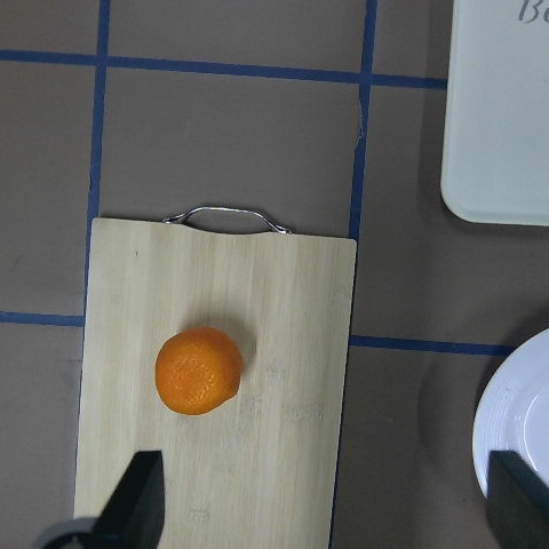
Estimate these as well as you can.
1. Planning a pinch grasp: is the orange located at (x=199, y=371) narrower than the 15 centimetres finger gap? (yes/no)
yes
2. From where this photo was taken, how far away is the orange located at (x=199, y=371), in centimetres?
42.1 centimetres or so.
